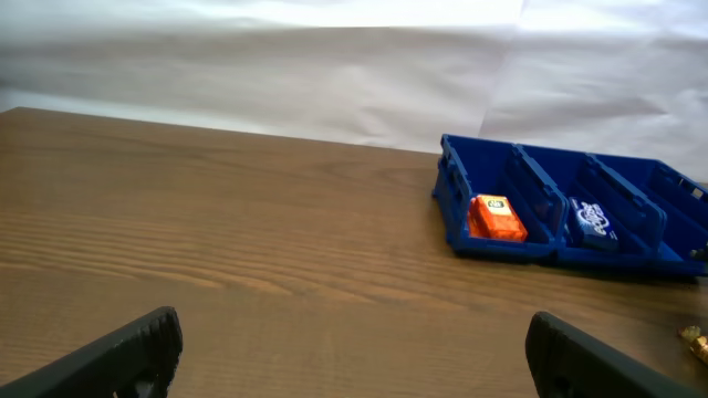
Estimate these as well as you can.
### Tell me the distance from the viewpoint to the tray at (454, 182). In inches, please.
~16.1 inches

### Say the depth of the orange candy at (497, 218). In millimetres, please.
~375 millimetres

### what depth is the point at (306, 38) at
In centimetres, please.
~53.5 centimetres

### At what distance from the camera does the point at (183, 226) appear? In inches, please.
~15.0 inches

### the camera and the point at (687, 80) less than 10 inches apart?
no

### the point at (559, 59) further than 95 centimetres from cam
no

